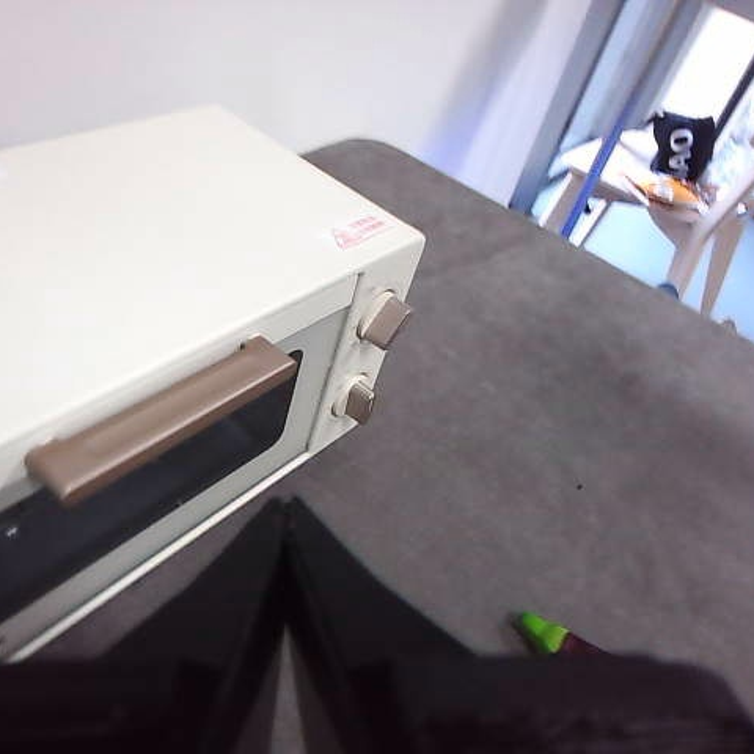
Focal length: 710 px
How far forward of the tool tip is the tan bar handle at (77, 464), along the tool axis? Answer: ~15.5 centimetres
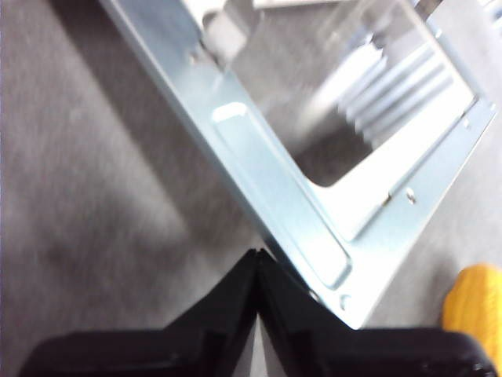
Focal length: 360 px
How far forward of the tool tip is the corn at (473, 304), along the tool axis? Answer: ~8.3 centimetres
